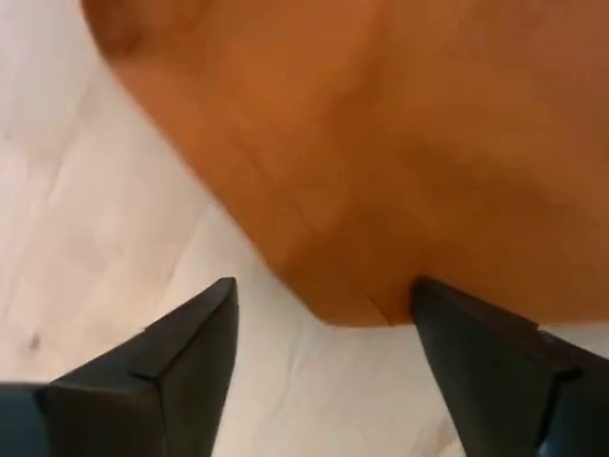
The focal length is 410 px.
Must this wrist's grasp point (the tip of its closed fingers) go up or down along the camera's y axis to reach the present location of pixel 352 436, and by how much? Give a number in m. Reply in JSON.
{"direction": "down", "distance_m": 0.039}

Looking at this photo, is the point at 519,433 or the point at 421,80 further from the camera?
the point at 421,80

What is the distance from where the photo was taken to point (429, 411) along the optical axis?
111 mm

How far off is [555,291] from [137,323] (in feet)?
0.371

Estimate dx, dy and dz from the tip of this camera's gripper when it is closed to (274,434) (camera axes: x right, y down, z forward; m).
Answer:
(-0.015, 0.041, 0.011)

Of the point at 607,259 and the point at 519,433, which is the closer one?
the point at 519,433

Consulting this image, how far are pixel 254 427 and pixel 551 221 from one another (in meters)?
0.098

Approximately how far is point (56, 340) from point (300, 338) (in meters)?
0.079

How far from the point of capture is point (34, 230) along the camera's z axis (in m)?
0.120

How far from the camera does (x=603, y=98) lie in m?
0.091

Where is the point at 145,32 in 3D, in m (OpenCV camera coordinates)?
(-0.041, -0.051, 0.104)

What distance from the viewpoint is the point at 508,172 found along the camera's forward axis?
0.316 feet

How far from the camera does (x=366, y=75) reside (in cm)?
9.8

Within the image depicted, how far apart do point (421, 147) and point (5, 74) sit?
4.55 inches

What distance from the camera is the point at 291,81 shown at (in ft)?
0.333

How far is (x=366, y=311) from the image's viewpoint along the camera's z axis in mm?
109

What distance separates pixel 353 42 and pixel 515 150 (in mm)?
45

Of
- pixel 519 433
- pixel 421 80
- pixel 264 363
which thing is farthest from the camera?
pixel 264 363

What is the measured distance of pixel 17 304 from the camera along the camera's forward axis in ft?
0.415

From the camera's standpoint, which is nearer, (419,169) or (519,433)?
(519,433)

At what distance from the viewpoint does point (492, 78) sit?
9.3 cm

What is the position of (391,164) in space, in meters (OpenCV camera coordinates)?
(0.021, -0.016, 0.102)

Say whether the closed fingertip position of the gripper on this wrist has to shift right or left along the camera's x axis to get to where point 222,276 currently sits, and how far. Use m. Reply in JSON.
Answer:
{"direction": "left", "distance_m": 0.029}

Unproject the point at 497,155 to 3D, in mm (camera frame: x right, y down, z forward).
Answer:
(45, -17, 96)

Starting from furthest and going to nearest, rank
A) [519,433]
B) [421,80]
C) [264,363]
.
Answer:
[264,363]
[421,80]
[519,433]

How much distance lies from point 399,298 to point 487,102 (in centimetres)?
5.2

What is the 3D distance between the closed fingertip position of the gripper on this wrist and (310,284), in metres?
0.007
